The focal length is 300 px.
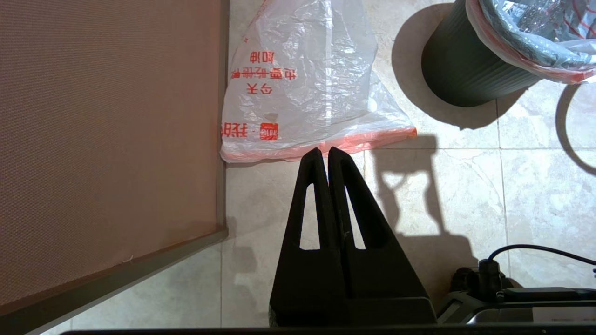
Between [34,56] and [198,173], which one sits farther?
[198,173]

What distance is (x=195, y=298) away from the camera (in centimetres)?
63.1

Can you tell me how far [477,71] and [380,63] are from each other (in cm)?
21.9

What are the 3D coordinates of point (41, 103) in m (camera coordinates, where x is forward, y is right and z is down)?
(0.196, -0.164, -0.043)

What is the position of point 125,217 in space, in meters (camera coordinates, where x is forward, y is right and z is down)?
(0.289, -0.163, 0.045)

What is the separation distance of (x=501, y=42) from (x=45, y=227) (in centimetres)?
54.9

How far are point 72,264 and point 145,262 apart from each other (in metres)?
0.085

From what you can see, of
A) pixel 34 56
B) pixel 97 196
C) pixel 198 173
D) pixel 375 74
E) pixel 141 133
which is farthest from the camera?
pixel 375 74

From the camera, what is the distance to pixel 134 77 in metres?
0.307

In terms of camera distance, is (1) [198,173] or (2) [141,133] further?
(1) [198,173]

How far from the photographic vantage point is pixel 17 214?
179 millimetres

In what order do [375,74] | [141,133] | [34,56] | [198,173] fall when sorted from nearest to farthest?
[34,56] < [141,133] < [198,173] < [375,74]

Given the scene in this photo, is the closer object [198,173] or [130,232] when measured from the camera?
[130,232]

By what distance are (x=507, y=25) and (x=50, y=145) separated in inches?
20.78

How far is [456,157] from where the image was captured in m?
0.673

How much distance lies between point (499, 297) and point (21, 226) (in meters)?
0.516

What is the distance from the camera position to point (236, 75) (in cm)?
58.5

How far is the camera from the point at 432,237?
2.141 ft

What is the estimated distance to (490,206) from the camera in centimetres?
66.1

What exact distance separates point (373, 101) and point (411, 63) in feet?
0.503

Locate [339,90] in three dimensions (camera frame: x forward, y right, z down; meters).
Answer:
(0.581, 0.081, -0.152)

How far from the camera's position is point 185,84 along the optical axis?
0.441 meters

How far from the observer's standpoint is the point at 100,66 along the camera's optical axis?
0.254 meters
